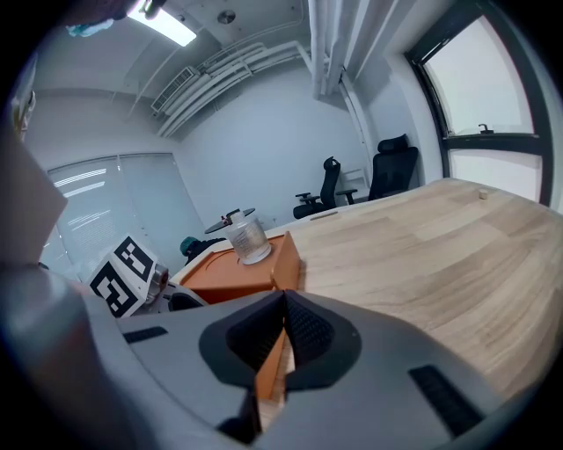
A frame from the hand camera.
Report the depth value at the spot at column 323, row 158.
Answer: 5.9 ft
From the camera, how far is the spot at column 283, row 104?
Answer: 5.3 ft
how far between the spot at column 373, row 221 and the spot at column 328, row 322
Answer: 1.2 ft
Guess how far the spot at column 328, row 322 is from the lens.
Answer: 0.2 ft
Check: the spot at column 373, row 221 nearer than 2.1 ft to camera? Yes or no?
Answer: yes
